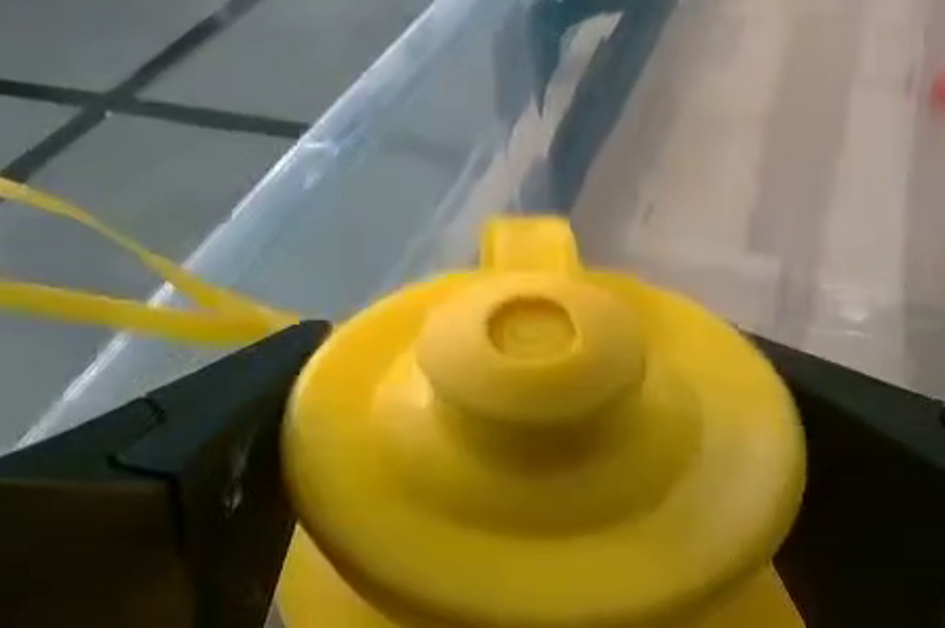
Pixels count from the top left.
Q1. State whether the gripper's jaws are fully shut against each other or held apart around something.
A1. Held apart around something

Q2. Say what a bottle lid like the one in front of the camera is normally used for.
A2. Sealing a bottle's contents inside

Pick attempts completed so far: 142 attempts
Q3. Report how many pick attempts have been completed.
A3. 142 attempts

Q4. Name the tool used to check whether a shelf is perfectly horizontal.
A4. A spirit level

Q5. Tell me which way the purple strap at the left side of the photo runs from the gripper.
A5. The strap is yellow, not purple; it runs left

